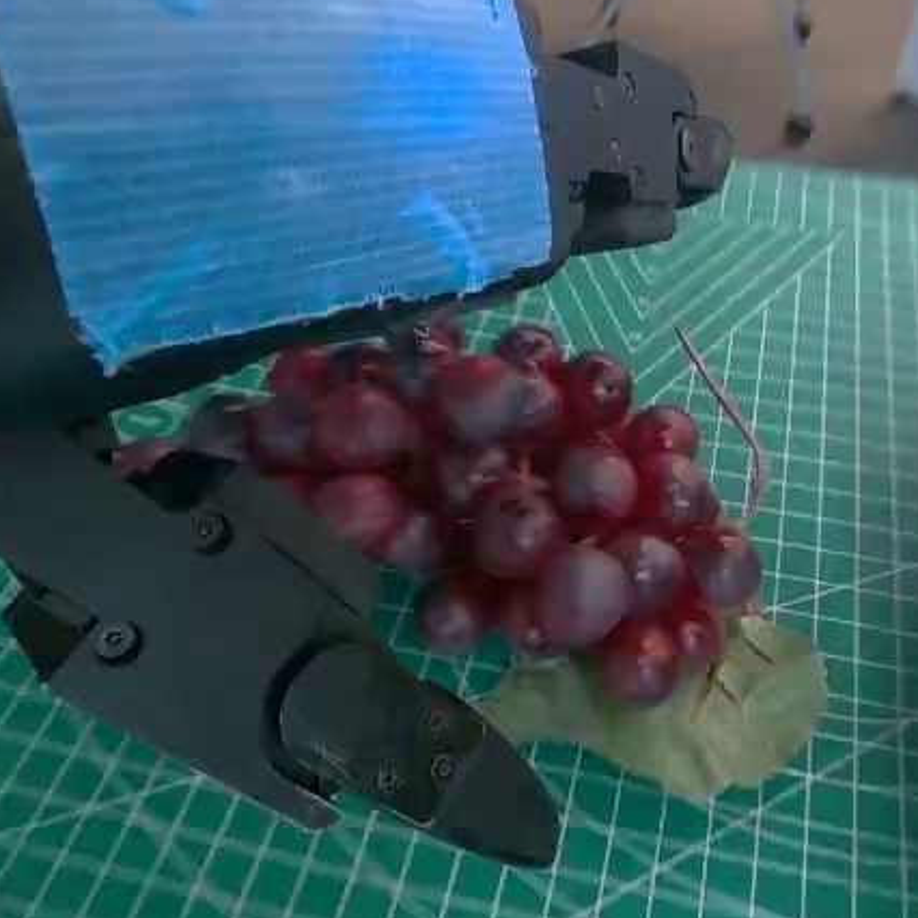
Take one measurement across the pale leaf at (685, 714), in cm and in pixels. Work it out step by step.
Physical size ≈ 5.4 cm
Endpoints: (557, 741), (827, 686)
Size in the image = √((827 − 557)² + (741 − 686)²) = 276 px
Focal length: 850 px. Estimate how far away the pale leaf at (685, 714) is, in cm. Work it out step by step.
Distance = focal length × physical size / size in the image = 850 × 5.4 / 276 = 16.6 cm
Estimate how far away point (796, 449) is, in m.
0.234
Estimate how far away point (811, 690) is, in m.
0.163
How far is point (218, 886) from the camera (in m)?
0.160
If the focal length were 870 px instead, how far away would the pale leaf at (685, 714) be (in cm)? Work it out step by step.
Distance = focal length × physical size / size in the image = 870 × 5.4 / 276 = 17.0 cm
